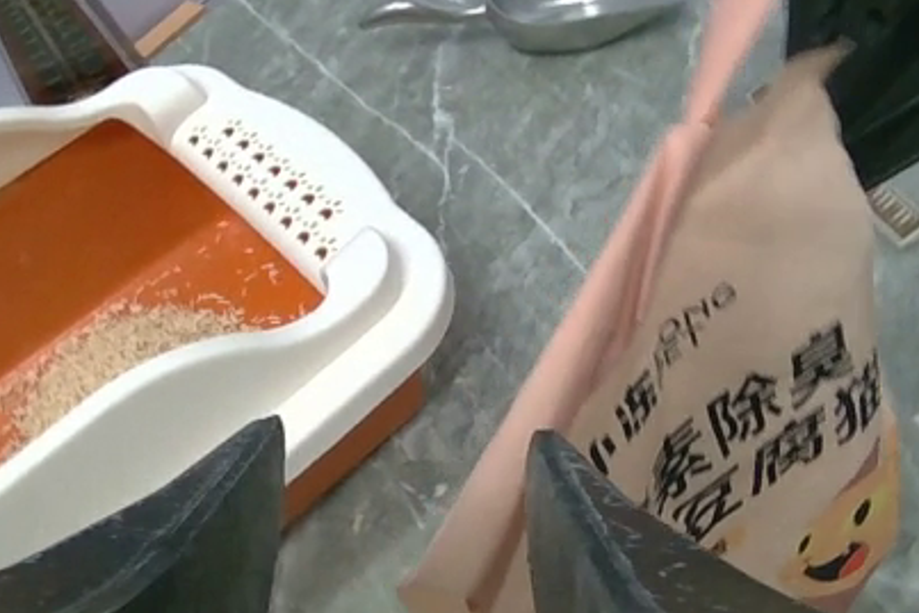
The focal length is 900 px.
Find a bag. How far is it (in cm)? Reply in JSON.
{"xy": [714, 383], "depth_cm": 23.7}
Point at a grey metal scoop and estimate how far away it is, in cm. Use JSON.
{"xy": [578, 1], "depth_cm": 63.4}
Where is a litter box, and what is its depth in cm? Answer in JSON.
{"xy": [30, 311], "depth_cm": 55.6}
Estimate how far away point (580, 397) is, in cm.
19.2
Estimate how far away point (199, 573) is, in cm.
9.9
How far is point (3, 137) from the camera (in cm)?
48.4
